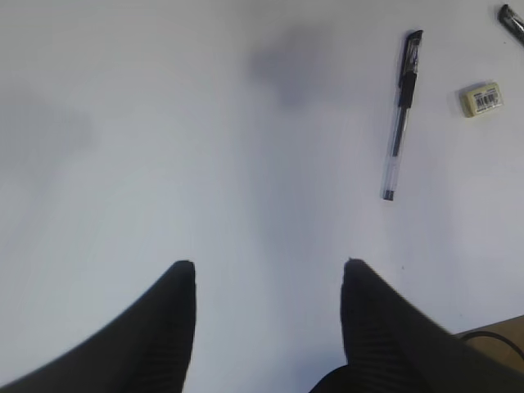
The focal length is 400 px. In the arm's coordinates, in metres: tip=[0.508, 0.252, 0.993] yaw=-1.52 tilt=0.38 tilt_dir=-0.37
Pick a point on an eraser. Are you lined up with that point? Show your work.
Eraser: pixel (485, 98)
Where the gripper would land: (223, 215)
Error right in the image ≈ 0.233 m
Error up in the image ≈ 0.104 m
Image right, in the arm's axes = (cos(yaw), sin(yaw)) = (cos(-1.52), sin(-1.52)) = (0.051, -0.999)
Image up, in the arm's axes = (-sin(yaw), cos(yaw)) = (0.999, 0.051)
Move = error right · image right + error up · image up = 0.233 · (0.051, -0.999) + 0.104 · (0.999, 0.051) = (0.116, -0.227) m
New position = tip + move = (0.508, 0.252) + (0.116, -0.227) = (0.624, 0.025) m
Distance to move = √(0.116² + (-0.227)²) = 0.255 m
Lined up (within 0.02 m)? 0.255 ≥ 0.02, so no
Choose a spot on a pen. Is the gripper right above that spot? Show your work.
Pen: pixel (410, 60)
Where the gripper would land: (223, 215)
Error right in the image ≈ 0.161 m
Error up in the image ≈ 0.135 m
Image right, in the arm's axes = (cos(yaw), sin(yaw)) = (cos(-1.52), sin(-1.52)) = (0.051, -0.999)
Image up, in the arm's axes = (-sin(yaw), cos(yaw)) = (0.999, 0.051)
Move = error right · image right + error up · image up = 0.161 · (0.051, -0.999) + 0.135 · (0.999, 0.051) = (0.143, -0.154) m
New position = tip + move = (0.508, 0.252) + (0.143, -0.154) = (0.651, 0.098) m
Distance to move = √(0.143² + (-0.154)²) = 0.210 m
Lined up (within 0.02 m)? 0.210 ≥ 0.02, so no
